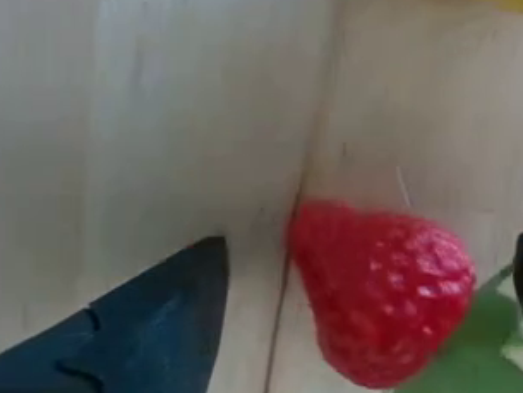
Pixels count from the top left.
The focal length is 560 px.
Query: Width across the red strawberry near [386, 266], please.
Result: I'd put it at 2.7 centimetres.
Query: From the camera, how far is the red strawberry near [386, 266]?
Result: Close to 9.2 centimetres.
